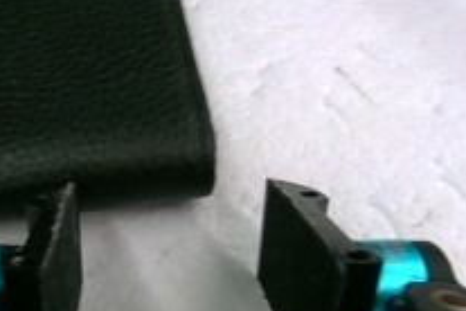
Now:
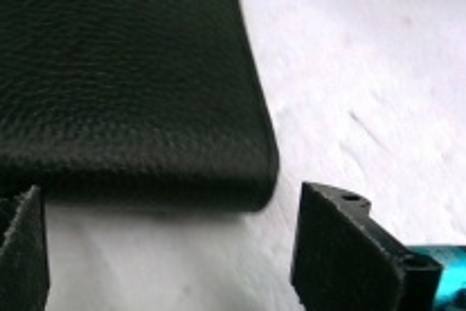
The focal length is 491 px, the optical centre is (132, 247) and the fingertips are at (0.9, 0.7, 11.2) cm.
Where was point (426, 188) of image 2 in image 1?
[415, 142]
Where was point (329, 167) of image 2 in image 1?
[313, 124]
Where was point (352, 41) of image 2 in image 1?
out of view
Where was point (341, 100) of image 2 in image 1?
[325, 54]
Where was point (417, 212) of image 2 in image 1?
[405, 167]
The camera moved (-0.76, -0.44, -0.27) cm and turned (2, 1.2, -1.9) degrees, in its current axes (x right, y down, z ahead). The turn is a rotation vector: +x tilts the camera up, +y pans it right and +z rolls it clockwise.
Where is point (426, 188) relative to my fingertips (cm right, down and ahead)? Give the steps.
Same point in image 1: (415, 142)
Lens distortion: small
Without the rotation = (415, 142) rotated by (-2, -1.2, 1.9) degrees = (403, 170)
Disparity in x = 403 - 426 = -23 px
Pixels from centre = 403 - 132 = 271 px
Depth = (focal length * move right - pixels from centre * move ahead) / disparity = (491 * (-0.76) - 271 * (-0.27)) / (-23) = (-373.16 - (-73.17)) / (-23) = -299.99 / (-23) = 13.0 cm
Right of the camera = (x - centre x) * depth / focal length = (426 - 132) * 13.0 / 491 = 7.8 cm
Down from the camera = (y - centre y) * depth / focal length = (188 - 247) * 13.0 / 491 = -1.6 cm
From the fingertips = (right, down, depth) - fingertips = (7.8, -1.6, 13.0) - (0.9, 0.7, 11.2) = (6.9, -2.3, 1.8) cm
Between the fingers? no
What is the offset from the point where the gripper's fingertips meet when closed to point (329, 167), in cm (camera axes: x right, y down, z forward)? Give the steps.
Same point in image 1: (313, 124)
Lens distortion: small
Without the rotation = (313, 124) rotated by (-2, -1.2, 1.9) degrees = (304, 149)
Disparity in x = 304 - 329 = -25 px
Pixels from centre = 304 - 132 = 172 px
Depth = (focal length * move right - pixels from centre * move ahead) / disparity = (491 * (-0.76) - 172 * (-0.27)) / (-25) = (-373.16 - (-46.44)) / (-25) = -326.72 / (-25) = 13.1 cm
Right of the camera = (x - centre x) * depth / focal length = (329 - 132) * 13.1 / 491 = 5.3 cm
Down from the camera = (y - centre y) * depth / focal length = (167 - 247) * 13.1 / 491 = -2.1 cm
From the fingertips = (right, down, depth) - fingertips = (5.3, -2.1, 13.1) - (0.9, 0.7, 11.2) = (4.4, -2.8, 1.9) cm
Between the fingers? no
